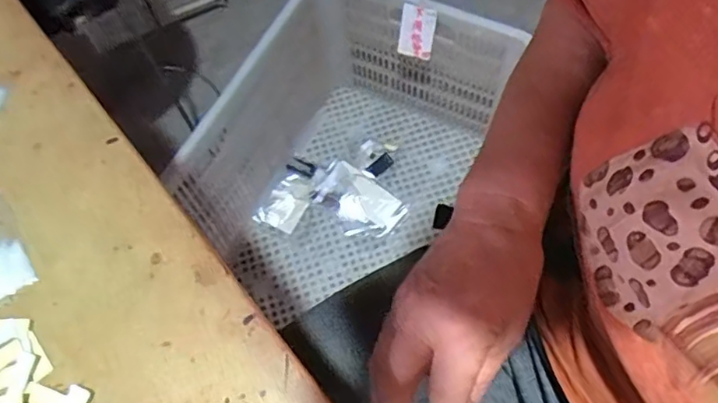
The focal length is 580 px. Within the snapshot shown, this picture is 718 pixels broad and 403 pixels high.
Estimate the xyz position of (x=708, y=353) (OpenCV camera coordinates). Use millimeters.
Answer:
(160, 70, 264)

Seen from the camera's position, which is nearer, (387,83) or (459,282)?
(459,282)

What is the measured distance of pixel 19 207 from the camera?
353 millimetres

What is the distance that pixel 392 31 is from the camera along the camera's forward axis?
3.496ft

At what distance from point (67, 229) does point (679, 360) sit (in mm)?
345

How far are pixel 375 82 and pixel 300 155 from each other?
23.3 cm

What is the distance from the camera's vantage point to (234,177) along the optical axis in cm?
107.4

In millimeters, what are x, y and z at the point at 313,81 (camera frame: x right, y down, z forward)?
(-91, -241, 1157)

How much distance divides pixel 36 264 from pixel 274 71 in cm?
72.5

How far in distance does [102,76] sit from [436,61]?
0.648 metres

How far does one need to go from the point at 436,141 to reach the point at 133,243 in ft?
3.144

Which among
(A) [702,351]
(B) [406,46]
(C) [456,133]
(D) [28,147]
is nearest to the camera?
(A) [702,351]

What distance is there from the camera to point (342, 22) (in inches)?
43.63

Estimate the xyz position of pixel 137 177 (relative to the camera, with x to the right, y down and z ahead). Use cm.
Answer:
(-13.5, -1.4, 35.0)

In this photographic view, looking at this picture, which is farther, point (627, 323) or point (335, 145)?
point (335, 145)

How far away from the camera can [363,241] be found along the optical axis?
3.711 ft

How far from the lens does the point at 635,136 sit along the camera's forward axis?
29.4cm

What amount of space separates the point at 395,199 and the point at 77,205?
0.838m

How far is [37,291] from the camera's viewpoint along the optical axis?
328mm

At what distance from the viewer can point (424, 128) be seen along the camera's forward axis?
1248 mm

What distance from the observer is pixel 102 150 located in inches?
14.18

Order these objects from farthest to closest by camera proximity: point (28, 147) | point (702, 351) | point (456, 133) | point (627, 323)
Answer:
point (456, 133) → point (28, 147) → point (627, 323) → point (702, 351)

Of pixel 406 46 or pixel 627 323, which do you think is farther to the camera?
pixel 406 46
